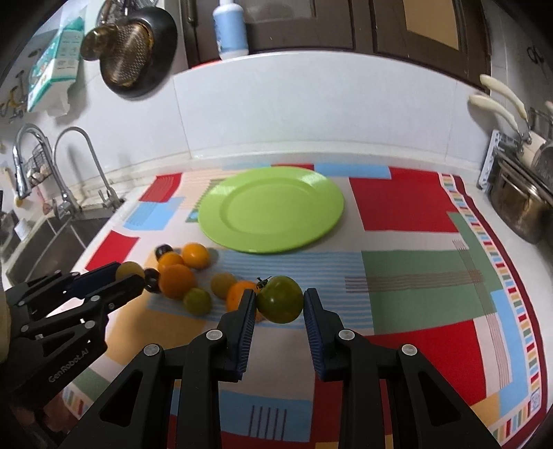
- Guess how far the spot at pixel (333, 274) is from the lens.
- 229 mm.
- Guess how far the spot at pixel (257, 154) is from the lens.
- 407 mm.
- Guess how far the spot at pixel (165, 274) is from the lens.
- 203 mm.
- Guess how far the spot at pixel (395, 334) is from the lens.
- 168 mm.
